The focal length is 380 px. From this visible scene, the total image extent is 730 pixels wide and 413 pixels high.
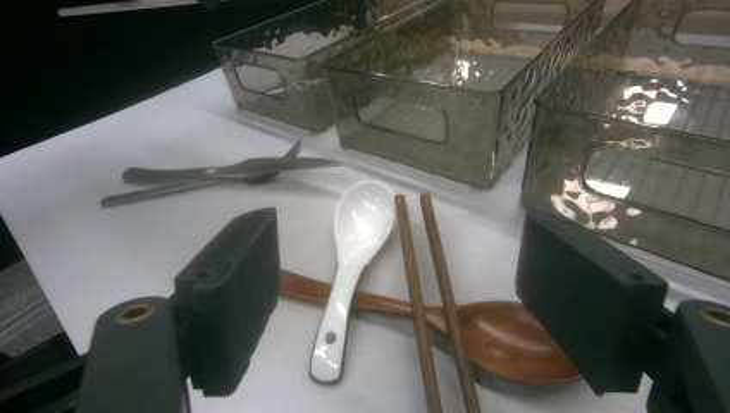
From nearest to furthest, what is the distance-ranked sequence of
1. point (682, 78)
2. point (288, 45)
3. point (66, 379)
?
point (66, 379) < point (682, 78) < point (288, 45)

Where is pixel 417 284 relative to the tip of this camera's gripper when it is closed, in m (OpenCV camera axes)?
(0.019, 0.034, 0.083)

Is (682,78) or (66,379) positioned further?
(682,78)

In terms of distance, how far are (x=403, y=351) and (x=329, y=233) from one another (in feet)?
0.338

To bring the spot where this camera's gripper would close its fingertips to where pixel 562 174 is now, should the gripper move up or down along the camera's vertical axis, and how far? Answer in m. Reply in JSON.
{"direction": "up", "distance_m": 0.025}

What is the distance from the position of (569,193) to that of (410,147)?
0.118m

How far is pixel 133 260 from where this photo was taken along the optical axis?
27.2 cm

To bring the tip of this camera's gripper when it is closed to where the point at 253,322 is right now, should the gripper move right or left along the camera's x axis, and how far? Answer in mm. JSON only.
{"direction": "left", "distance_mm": 32}

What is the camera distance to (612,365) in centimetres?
7.1

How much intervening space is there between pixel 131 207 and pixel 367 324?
24.6cm

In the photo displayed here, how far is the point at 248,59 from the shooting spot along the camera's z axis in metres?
0.376

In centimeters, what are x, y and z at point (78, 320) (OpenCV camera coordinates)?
(-18.1, 7.2, 23.4)

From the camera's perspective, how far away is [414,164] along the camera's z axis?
0.304m

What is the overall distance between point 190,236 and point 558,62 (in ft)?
1.053

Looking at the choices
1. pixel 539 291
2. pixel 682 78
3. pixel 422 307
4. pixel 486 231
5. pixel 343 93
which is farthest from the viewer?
pixel 682 78

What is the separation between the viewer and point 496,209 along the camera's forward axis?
25.9cm

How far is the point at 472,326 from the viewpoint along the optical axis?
0.583 feet

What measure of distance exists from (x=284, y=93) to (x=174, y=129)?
0.157 m

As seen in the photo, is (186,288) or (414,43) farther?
(414,43)

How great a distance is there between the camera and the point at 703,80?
13.96 inches

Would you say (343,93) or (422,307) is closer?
(422,307)

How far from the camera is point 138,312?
6.4 centimetres

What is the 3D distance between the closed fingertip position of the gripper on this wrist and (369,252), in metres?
0.118

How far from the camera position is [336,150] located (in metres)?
0.348

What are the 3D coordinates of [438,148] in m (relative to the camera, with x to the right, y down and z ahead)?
(0.054, -0.043, 0.276)

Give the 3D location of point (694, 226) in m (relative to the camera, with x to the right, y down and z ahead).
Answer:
(0.165, 0.010, 0.186)

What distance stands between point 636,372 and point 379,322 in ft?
0.472
